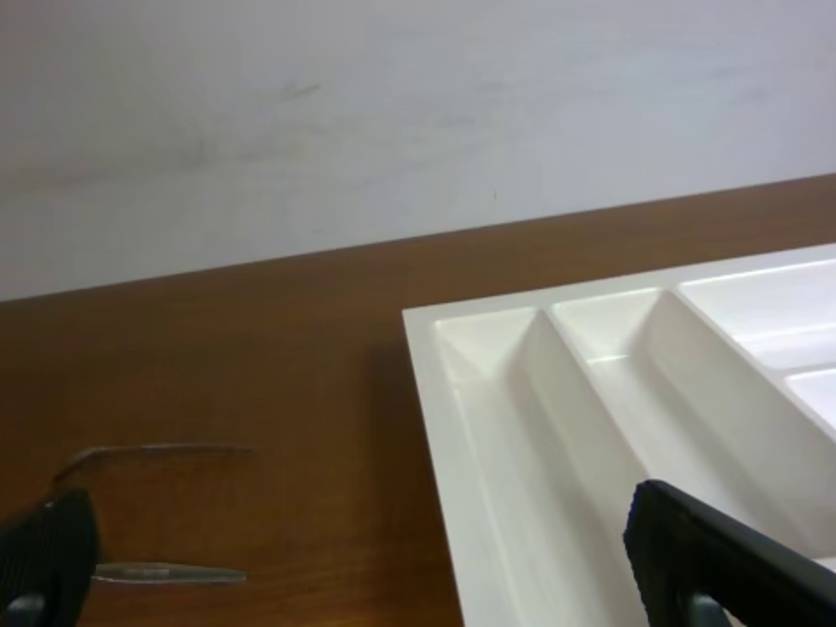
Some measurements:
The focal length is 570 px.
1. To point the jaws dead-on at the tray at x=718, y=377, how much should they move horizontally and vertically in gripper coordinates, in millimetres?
right 197 millimetres and down 97 millimetres
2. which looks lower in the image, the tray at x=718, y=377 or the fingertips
the fingertips
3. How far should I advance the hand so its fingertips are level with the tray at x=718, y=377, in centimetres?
19.6 centimetres
